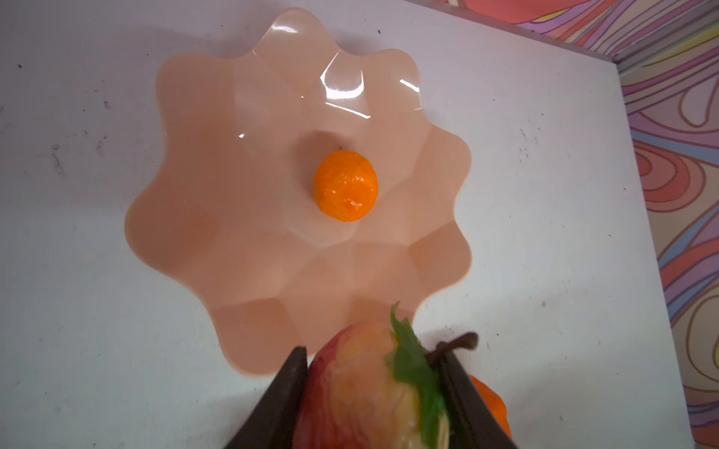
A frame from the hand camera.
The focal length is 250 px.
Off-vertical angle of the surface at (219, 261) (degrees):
48
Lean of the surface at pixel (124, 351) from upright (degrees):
90
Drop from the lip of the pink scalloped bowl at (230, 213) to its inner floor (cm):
5.9
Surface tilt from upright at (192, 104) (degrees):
46
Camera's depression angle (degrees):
68
